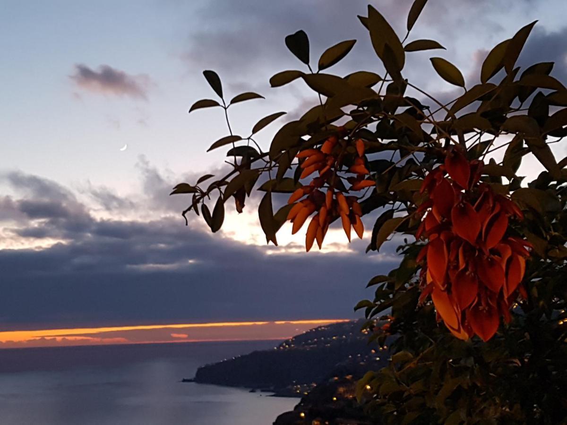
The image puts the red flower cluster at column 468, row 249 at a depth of 96.0 cm.
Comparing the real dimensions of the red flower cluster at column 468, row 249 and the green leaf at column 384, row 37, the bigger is the red flower cluster.
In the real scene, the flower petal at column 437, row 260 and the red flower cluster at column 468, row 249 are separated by 3.3 cm, point to point.
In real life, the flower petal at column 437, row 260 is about 5.0 cm long.
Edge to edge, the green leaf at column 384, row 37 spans 3.2 cm.
